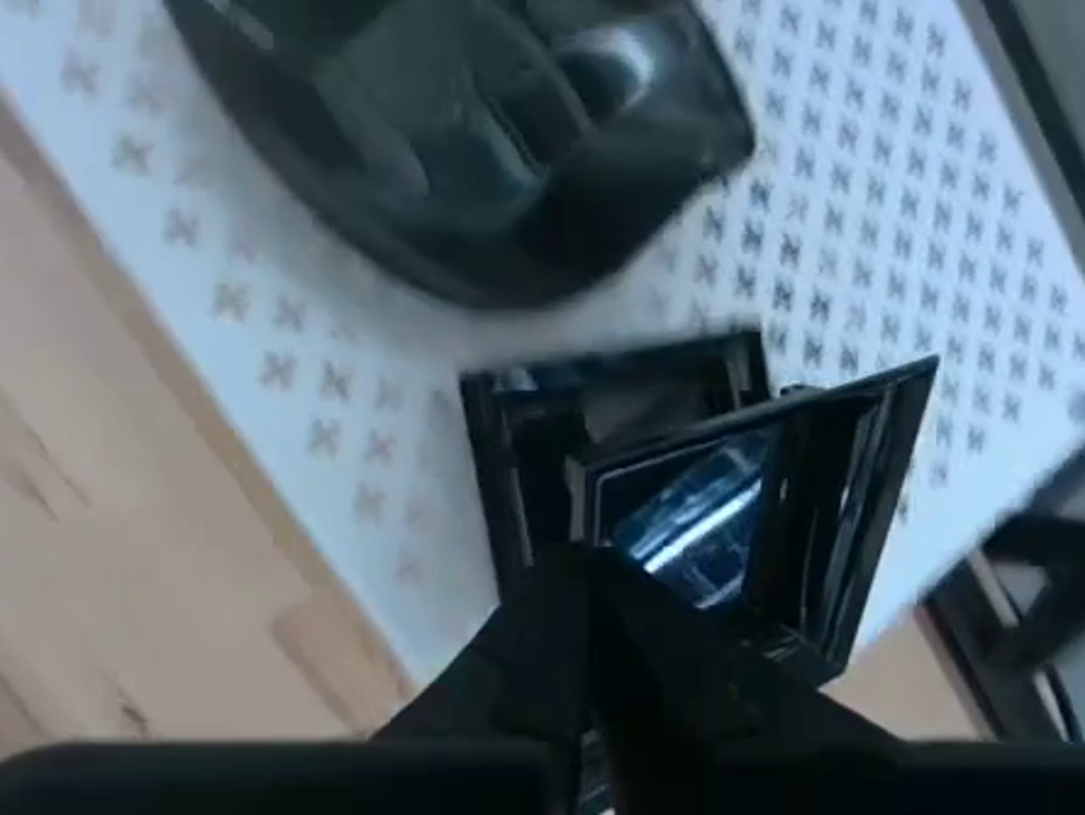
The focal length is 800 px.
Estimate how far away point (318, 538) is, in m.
0.160
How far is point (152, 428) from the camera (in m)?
0.277
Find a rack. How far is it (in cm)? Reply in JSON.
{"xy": [513, 440], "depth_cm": 15.3}
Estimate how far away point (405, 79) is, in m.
0.153
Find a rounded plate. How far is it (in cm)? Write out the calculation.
Pixel: (462, 123)
Edges: (259, 154), (749, 154)
Size in pixels = 749 - 259 = 490 px
Physical size ≈ 9.5 cm
Depth = focal length * physical size / size in pixels = 800 * 9.5 / 490 = 15.5 cm
